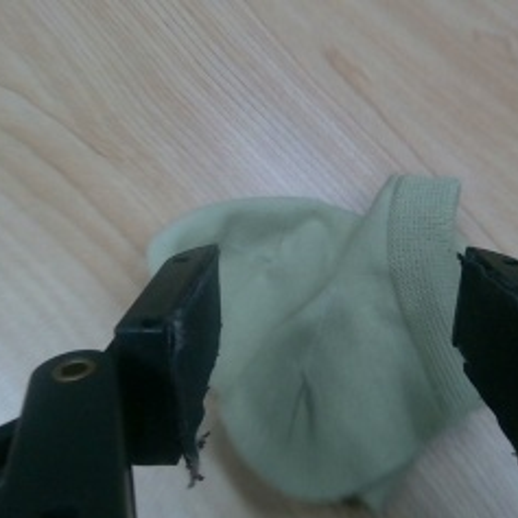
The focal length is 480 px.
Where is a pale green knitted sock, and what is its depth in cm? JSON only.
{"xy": [342, 387], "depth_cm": 12.6}
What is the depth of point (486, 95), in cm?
18.1
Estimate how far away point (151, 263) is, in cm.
12.0
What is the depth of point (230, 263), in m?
0.144
